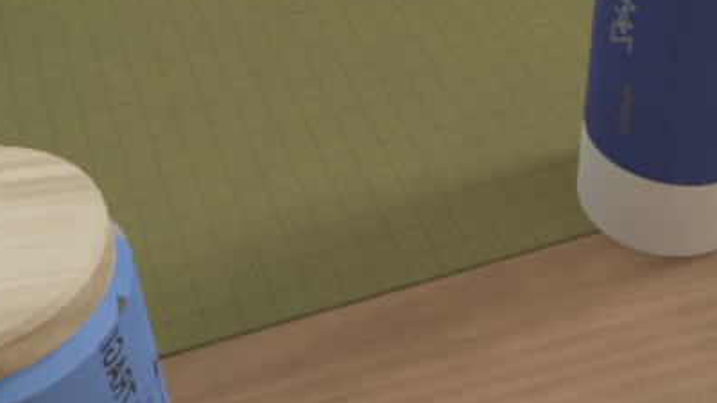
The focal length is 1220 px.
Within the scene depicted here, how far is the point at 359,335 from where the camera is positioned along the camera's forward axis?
1.557 feet

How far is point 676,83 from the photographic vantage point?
0.429m

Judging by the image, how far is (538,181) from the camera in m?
0.526

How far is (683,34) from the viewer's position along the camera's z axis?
41.4 centimetres
